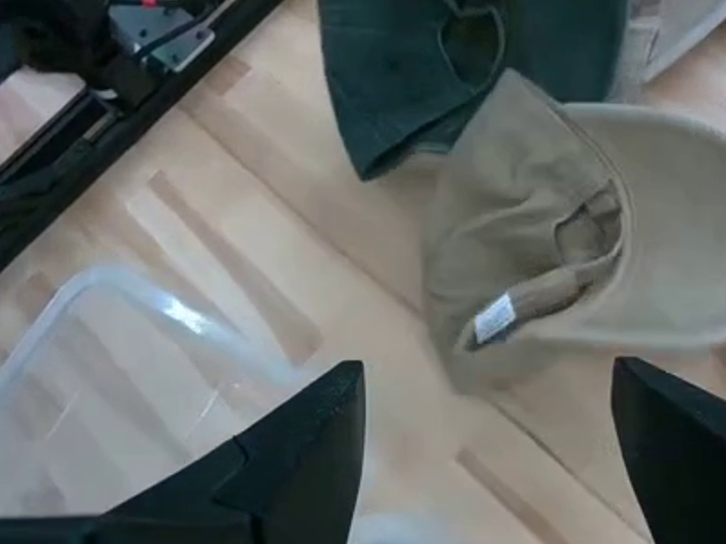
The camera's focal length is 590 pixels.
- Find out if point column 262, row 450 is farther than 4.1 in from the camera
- no
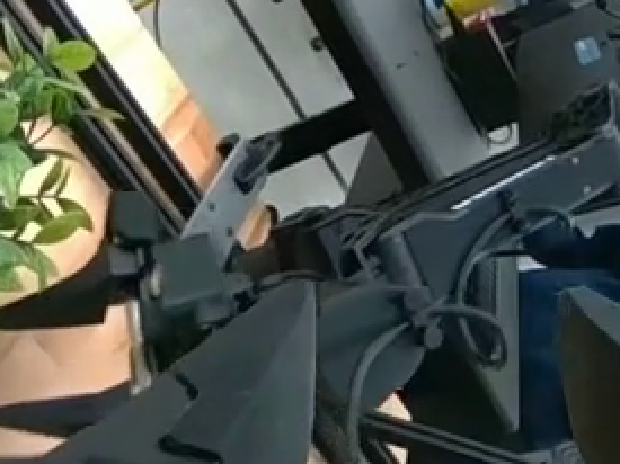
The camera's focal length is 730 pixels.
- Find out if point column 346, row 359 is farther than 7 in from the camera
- yes
